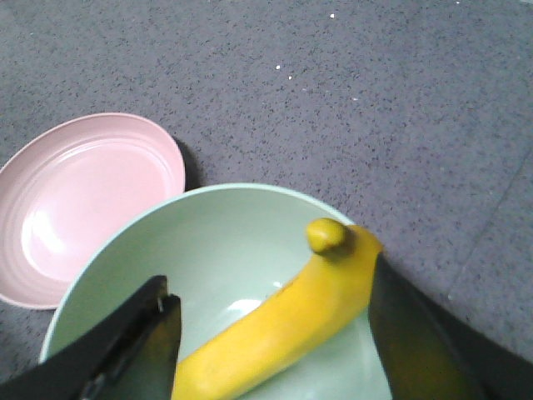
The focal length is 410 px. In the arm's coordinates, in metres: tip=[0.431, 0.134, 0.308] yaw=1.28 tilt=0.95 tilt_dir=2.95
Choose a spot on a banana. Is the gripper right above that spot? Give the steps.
Banana: at (291, 321)
Where the gripper would land: (314, 393)
Error right in the image ~ -0.007 m
Error up in the image ~ 0.027 m
Image right, in the arm's axes = (cos(yaw), sin(yaw)) = (cos(1.28), sin(1.28)) = (0.287, 0.958)
Image up, in the arm's axes = (-sin(yaw), cos(yaw)) = (-0.958, 0.287)
Move = error right * image right + error up * image up = -0.007 * (0.287, 0.958) + 0.027 * (-0.958, 0.287) = (-0.028, 0.001) m
Goal = tip + move = (0.431, 0.134) + (-0.028, 0.001) = (0.403, 0.135) m
Distance to move = sqrt((-0.028)**2 + 0.001**2) = 0.028 m
Lined up (within 0.02 m)? 0.028 >= 0.02, so no
